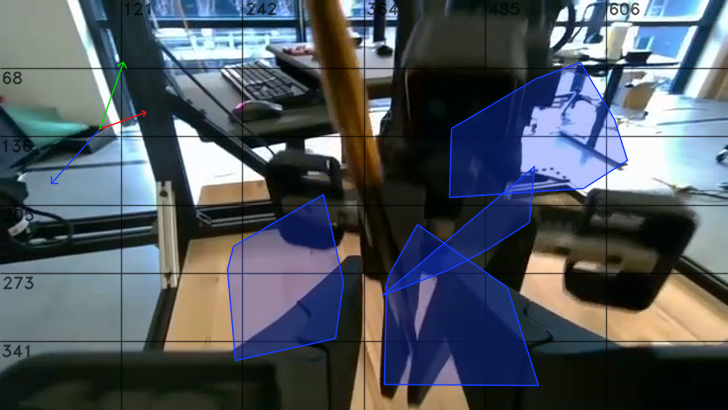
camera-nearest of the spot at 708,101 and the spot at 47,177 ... the spot at 47,177
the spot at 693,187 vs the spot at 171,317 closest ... the spot at 171,317
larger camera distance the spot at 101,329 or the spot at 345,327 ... the spot at 101,329
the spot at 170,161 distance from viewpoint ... 52 centimetres
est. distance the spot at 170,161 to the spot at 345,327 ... 54 centimetres
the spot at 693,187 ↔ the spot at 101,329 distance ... 356 centimetres
